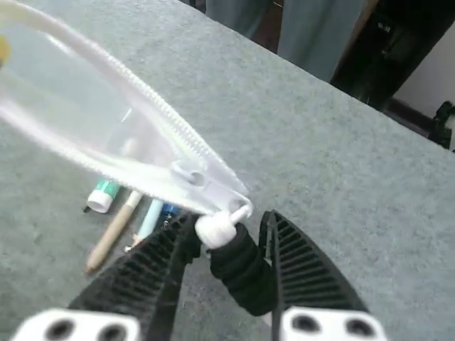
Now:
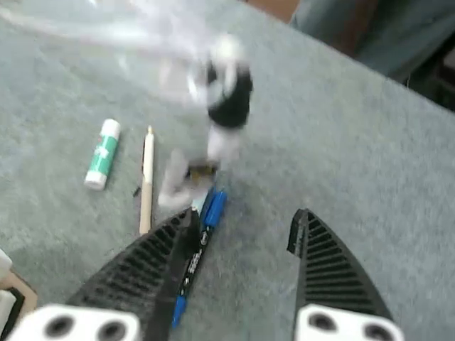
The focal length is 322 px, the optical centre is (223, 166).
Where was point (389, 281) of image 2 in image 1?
[366, 297]
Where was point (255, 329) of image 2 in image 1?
out of view
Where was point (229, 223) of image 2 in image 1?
hidden
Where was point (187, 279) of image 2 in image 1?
hidden
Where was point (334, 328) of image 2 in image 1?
on the gripper
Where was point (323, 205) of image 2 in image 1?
[294, 215]
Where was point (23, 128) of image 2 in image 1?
out of view
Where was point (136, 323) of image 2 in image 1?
on the gripper
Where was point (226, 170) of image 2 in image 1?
hidden
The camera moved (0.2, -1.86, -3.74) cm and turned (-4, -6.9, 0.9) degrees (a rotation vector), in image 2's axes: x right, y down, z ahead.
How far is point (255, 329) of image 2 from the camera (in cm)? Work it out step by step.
Same point in image 1: out of view, so can't triangulate
Depth by eye ~ 29.8 cm
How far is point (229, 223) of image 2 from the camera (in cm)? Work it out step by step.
Same point in image 1: hidden, so can't triangulate
Depth by eye ~ 34.7 cm
